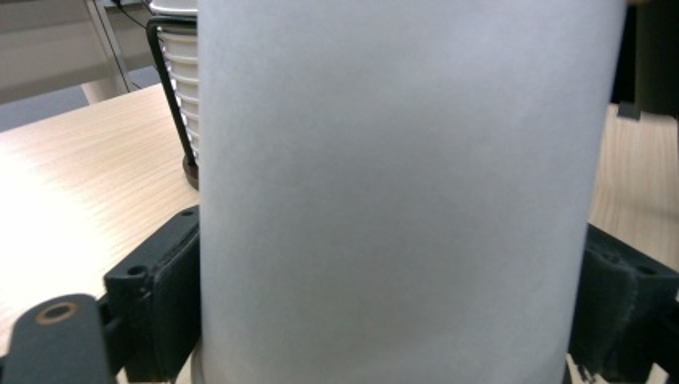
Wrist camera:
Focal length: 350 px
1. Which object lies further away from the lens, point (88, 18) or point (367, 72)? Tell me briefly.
The farther one is point (88, 18).
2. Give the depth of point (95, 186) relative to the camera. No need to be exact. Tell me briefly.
Close to 30 centimetres.
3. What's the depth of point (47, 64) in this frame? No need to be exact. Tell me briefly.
Somewhere near 134 centimetres.
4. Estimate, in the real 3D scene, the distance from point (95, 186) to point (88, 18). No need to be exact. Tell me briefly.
About 152 centimetres, straight-line.
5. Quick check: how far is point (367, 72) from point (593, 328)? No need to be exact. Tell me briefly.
Estimated: 7 centimetres.
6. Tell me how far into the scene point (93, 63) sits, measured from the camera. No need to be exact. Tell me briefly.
147 centimetres, roughly.
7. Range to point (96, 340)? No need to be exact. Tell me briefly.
Around 5 centimetres.
